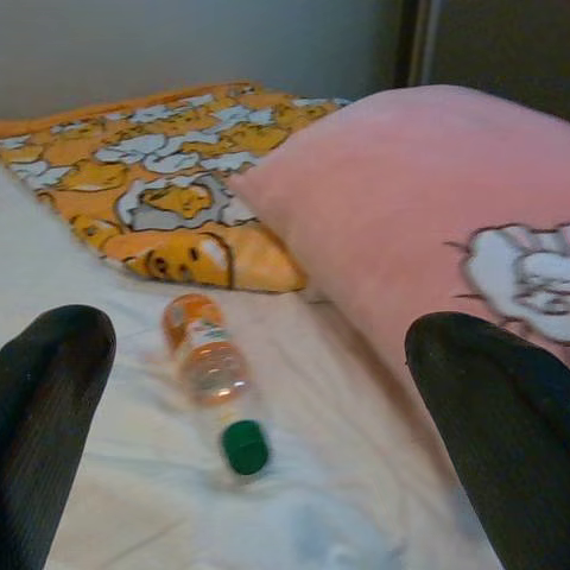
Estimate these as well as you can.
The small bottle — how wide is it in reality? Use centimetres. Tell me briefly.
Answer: Approximately 4.9 cm.
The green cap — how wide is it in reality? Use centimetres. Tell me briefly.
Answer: Approximately 2.6 cm.
